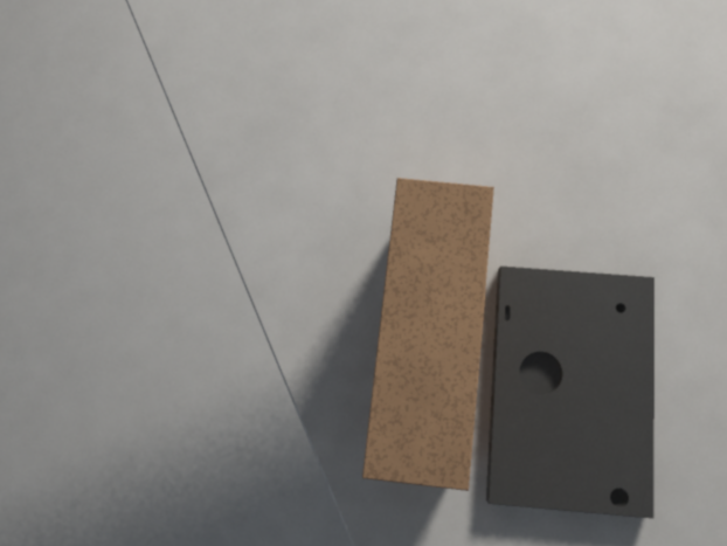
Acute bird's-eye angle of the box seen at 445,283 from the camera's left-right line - 83°
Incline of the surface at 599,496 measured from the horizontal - 0°
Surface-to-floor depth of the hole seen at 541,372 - 0.8 centimeters
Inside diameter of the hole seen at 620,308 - 0.8 centimeters
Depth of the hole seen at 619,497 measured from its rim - 1.1 centimeters
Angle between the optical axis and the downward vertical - 12°
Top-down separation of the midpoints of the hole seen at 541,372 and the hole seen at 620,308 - 7.9 centimeters
